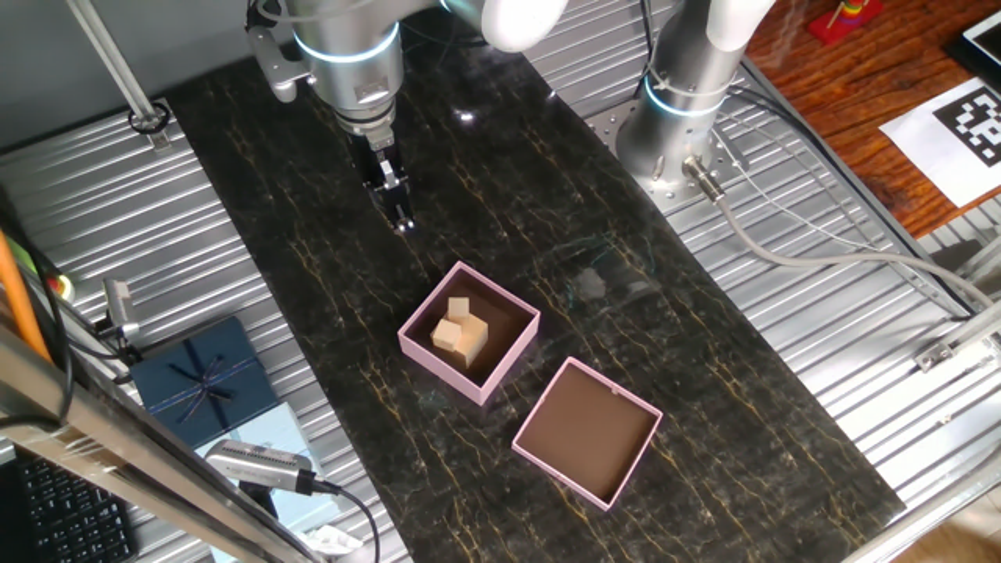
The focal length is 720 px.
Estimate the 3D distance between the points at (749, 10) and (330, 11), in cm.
55.1
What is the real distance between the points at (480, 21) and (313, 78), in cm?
19.8
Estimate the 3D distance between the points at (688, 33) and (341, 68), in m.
0.503
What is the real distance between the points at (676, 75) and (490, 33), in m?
0.474
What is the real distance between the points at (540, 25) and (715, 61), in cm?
42.8
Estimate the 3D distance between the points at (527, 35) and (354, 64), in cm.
17.0
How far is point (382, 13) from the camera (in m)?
0.661
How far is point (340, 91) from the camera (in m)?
0.720
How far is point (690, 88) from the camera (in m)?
1.034
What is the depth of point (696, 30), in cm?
95.2
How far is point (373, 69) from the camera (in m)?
0.704
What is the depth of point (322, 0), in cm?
61.9
